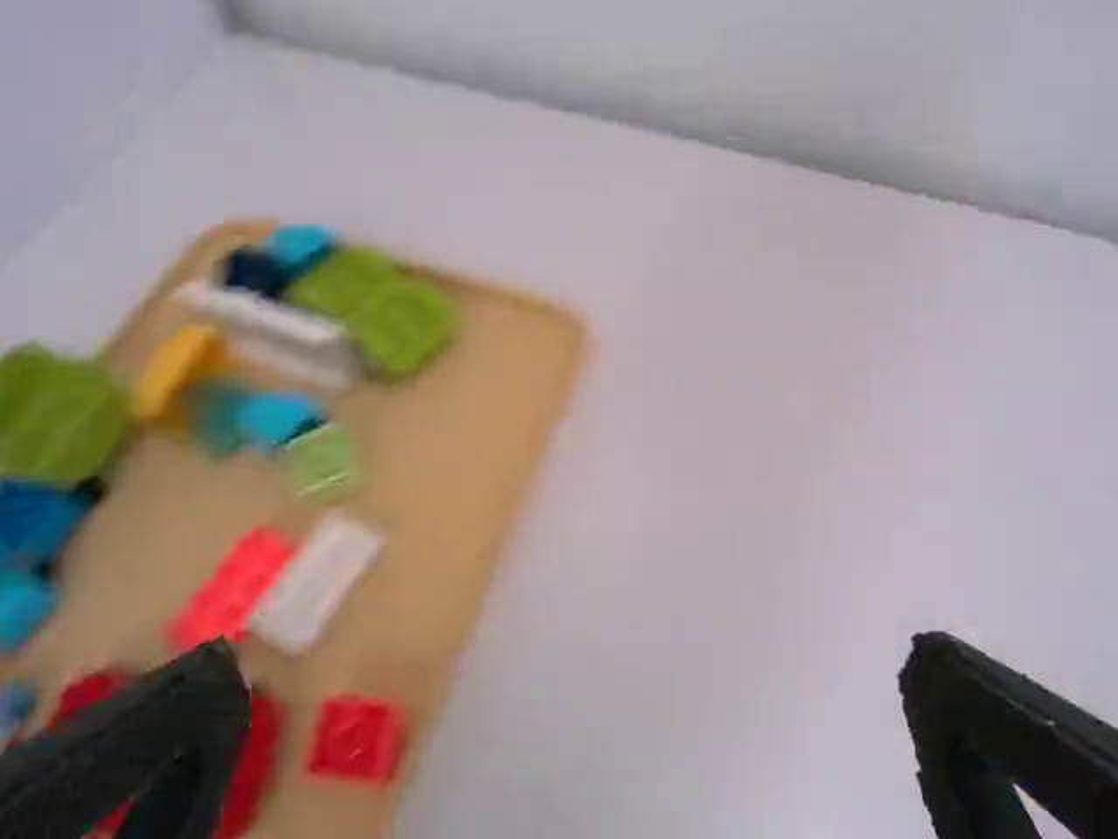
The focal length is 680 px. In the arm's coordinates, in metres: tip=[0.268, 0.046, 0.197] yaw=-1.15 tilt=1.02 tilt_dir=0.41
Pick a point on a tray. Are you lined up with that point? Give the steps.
Tray: at (458, 507)
Spot straight below the gripper: (573, 798)
Error right in the picture ≈ -0.059 m
Error up in the picture ≈ 0.135 m
Picture right, in the arm's axes = (cos(yaw), sin(yaw)) = (cos(-1.15), sin(-1.15)) = (0.408, -0.913)
Picture up, in the arm's axes = (-sin(yaw), cos(yaw)) = (0.913, 0.408)
Move = error right × picture right + error up × picture up = -0.059 × (0.408, -0.913) + 0.135 × (0.913, 0.408) = (0.099, 0.109) m
Target = tip + move = (0.268, 0.046) + (0.099, 0.109) = (0.367, 0.155) m
Distance to move = √(0.099² + 0.109²) = 0.147 m
Lined up (within 0.02 m)? 0.147 ≥ 0.02, so no
